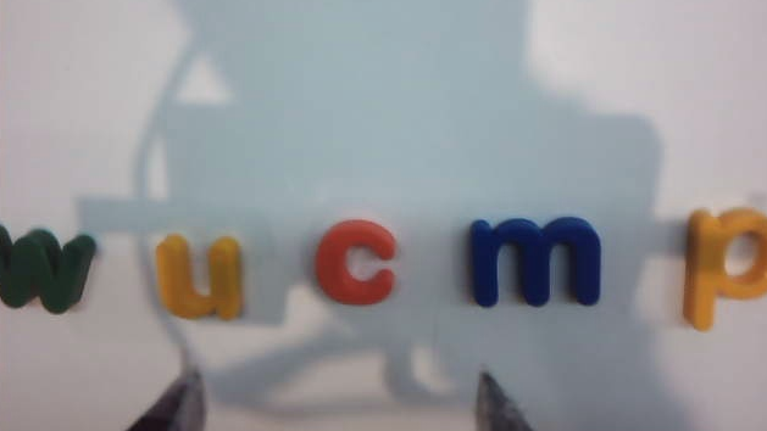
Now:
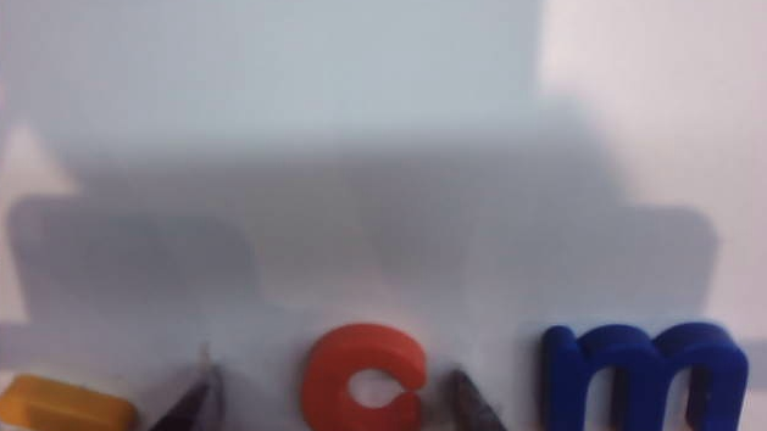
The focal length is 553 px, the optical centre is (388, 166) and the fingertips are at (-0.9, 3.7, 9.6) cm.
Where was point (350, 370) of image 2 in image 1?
[347, 244]
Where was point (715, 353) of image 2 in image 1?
[575, 230]
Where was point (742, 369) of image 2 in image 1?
[595, 242]
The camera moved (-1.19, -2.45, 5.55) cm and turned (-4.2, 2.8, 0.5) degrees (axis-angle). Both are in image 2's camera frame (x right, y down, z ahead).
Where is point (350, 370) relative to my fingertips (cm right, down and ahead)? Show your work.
Match in image 1: (347, 244)
Lens distortion: small
Without the rotation = (347, 244) rotated by (4.2, -2.8, -0.5) degrees = (321, 204)
Parallax in y = 204 - 370 = -166 px
Pixels from centre = 204 - 166 = 38 px
Depth = (focal length * move down - pixels from centre * move ahead) / parallax = (553 * (-2.45) - 38 * 5.55) / (-166) = (-1354.85 - 210.9) / (-166) = -1565.75 / (-166) = 9.4 cm
Right of the camera = (x - centre x) * depth / focal length = (350 - 388) * 9.4 / 553 = -0.6 cm
Down from the camera = (y - centre y) * depth / focal length = (370 - 166) * 9.4 / 553 = 3.5 cm
Offset = (right, down, depth) - fingertips = (-0.6, 3.5, 9.4) - (-0.9, 3.7, 9.6) = (0.3, -0.2, -0.2) cm
Is that point where the fingertips would close? yes
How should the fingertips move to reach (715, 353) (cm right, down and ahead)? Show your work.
Match in image 1: (575, 230)
Lens distortion: small
Without the rotation = (575, 230) rotated by (4.2, -2.8, -0.5) degrees = (545, 187)
Parallax in x = 545 - 715 = -170 px
Pixels from centre = 545 - 388 = 157 px
Depth = (focal length * move right - pixels from centre * move ahead) / parallax = (553 * (-1.19) - 157 * 5.55) / (-170) = (-658.07 - 871.35) / (-170) = -1529.42 / (-170) = 9.0 cm
Right of the camera = (x - centre x) * depth / focal length = (715 - 388) * 9.0 / 553 = 5.3 cm
Down from the camera = (y - centre y) * depth / focal length = (353 - 166) * 9.0 / 553 = 3.0 cm
Offset = (right, down, depth) - fingertips = (5.3, 3.0, 9.0) - (-0.9, 3.7, 9.6) = (6.2, -0.7, -0.6) cm
Is that point where the fingertips would close? no
